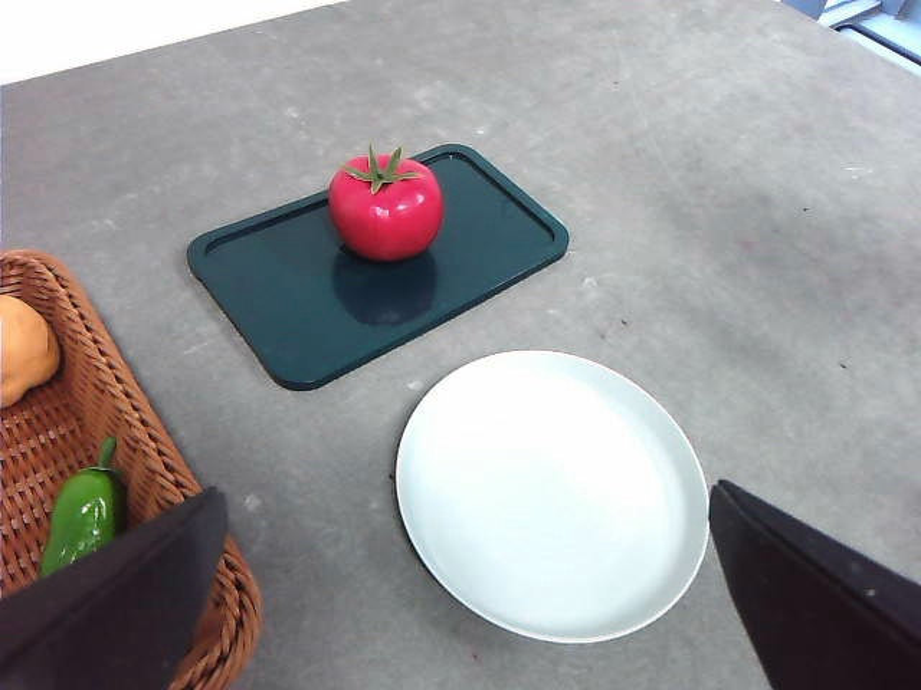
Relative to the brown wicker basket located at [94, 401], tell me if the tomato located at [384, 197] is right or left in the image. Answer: right
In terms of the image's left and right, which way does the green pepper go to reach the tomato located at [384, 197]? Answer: right
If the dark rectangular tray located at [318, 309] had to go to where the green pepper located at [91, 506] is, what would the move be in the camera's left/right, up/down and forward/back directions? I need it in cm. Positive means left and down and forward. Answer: 7.7, 10.5, -14.5
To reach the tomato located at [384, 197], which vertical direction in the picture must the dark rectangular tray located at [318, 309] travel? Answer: up
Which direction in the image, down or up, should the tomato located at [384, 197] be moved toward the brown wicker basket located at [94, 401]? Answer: down
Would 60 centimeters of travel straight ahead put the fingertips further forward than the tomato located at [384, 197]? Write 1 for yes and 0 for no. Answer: 1
